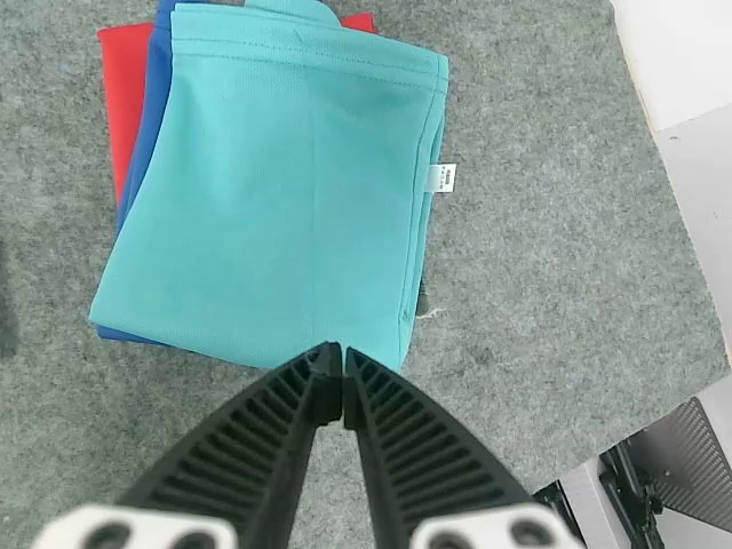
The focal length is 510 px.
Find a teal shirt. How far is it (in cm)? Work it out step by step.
Location: (285, 182)
Opposite edges: (133, 153), (429, 211)
Apparent size = √((429 − 133)² + (211 − 153)²) = 302 px
Physical size ≈ 14.7 cm
Depth = focal length × physical size / apparent size = 510 × 14.7 / 302 = 24.8 cm
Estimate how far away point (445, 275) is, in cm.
34.3
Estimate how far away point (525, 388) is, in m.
0.357
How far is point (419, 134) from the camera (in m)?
0.241
